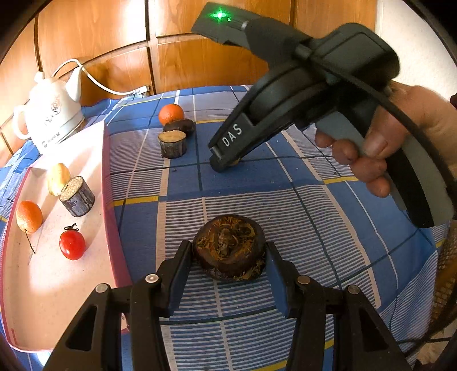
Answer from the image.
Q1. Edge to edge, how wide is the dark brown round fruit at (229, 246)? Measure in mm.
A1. 46 mm

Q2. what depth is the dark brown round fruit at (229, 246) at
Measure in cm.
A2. 10.2 cm

